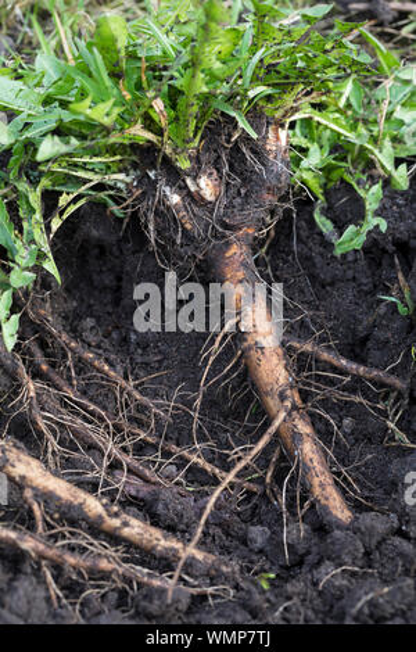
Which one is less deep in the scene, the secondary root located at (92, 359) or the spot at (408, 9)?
the secondary root located at (92, 359)
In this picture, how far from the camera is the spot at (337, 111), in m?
approx. 0.544 m
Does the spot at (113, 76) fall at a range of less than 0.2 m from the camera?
no
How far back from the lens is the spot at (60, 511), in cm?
approx. 45.4 cm
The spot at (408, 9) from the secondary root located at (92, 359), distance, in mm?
approx. 349 mm
